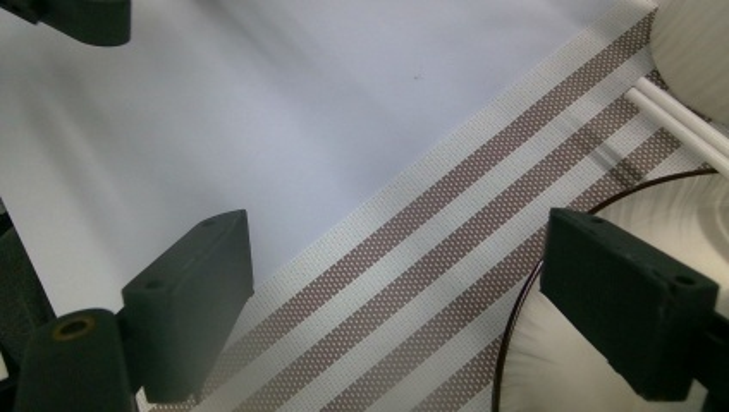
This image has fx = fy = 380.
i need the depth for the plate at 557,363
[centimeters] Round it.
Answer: about 14 cm
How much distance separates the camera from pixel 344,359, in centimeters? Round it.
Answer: about 16 cm
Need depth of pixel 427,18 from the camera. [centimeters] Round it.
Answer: about 20 cm
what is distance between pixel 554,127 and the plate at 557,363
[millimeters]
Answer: about 104 mm
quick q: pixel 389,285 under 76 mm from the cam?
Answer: nope
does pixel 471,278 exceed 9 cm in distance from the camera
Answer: yep
